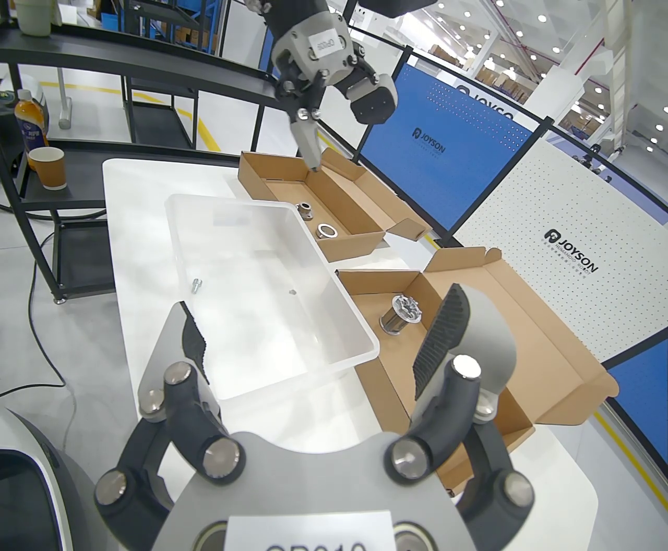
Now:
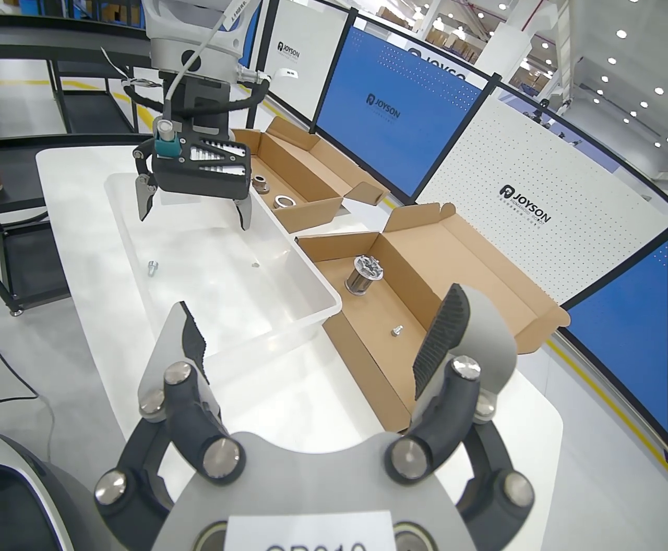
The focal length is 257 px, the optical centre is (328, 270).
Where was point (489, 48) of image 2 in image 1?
[540, 90]
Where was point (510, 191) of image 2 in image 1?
[556, 236]
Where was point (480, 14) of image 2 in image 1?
[533, 56]
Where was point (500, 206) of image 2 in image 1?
[544, 250]
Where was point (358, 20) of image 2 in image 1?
[411, 57]
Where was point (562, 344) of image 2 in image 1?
[601, 407]
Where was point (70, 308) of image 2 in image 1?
[110, 303]
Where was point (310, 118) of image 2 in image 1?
[355, 146]
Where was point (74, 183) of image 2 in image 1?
[136, 193]
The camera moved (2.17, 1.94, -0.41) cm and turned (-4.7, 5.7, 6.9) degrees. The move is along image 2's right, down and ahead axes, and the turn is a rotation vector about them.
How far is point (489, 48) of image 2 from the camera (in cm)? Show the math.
Same point in image 1: (540, 90)
Lens distortion: too large to triangulate
Depth by eye ≈ 370.7 cm
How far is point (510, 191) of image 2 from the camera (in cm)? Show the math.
Same point in image 1: (556, 236)
Lens distortion: too large to triangulate
Depth by eye ≈ 172.4 cm
